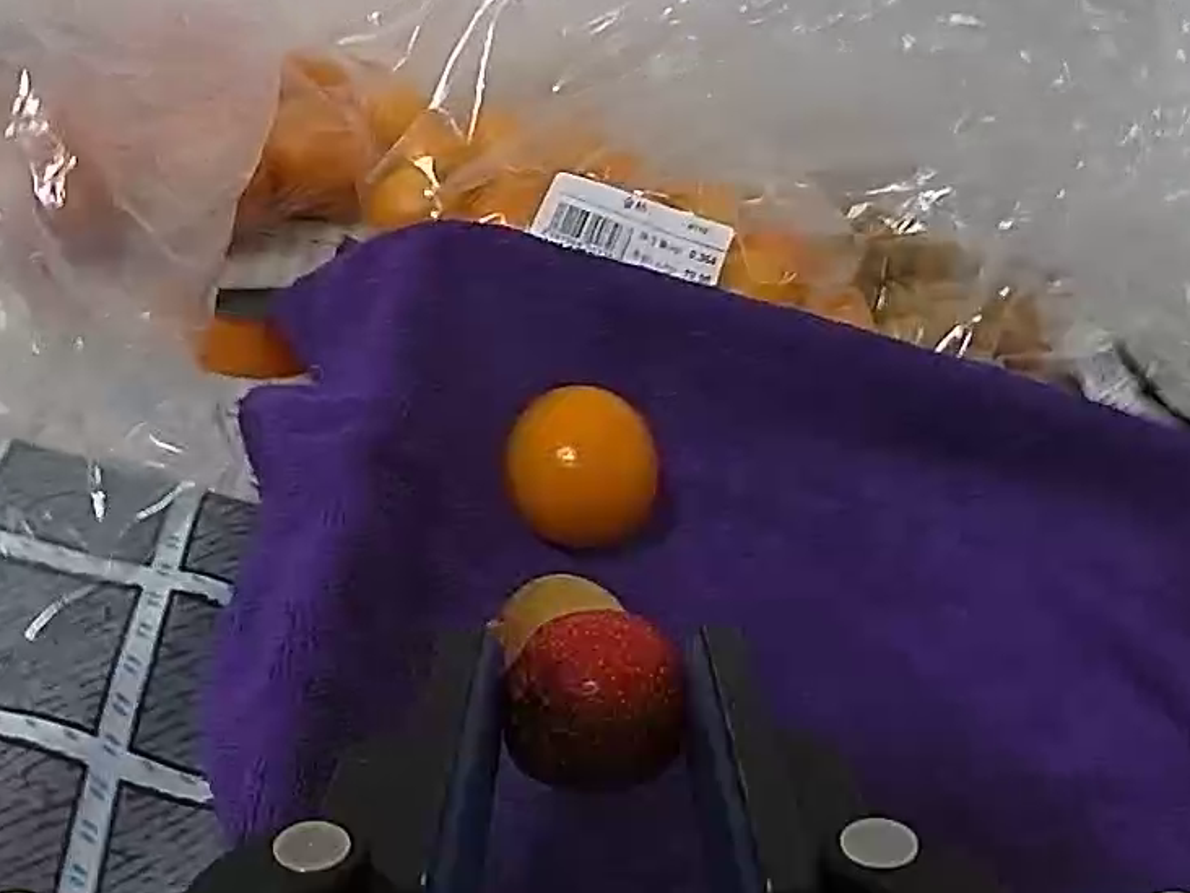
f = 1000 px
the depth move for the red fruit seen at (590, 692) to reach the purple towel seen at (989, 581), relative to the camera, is farther
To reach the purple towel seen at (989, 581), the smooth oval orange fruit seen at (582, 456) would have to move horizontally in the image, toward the right.
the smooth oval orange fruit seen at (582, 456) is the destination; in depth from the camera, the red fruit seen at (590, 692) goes farther
